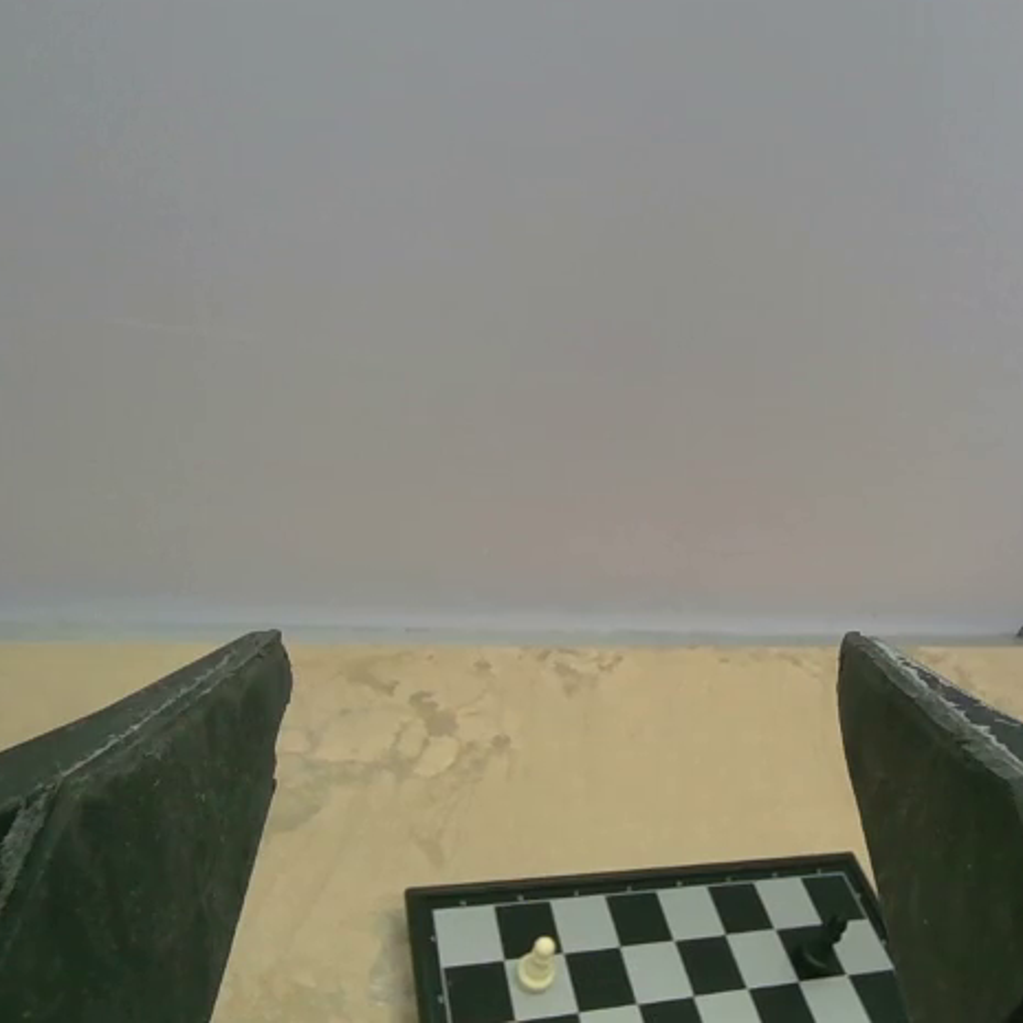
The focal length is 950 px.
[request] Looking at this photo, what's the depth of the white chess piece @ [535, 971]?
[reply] ~52.5 centimetres
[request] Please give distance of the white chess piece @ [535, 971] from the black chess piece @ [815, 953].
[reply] ~18.0 centimetres
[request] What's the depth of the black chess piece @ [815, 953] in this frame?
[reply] ~58.4 centimetres
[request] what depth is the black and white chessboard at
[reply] ~57.2 centimetres
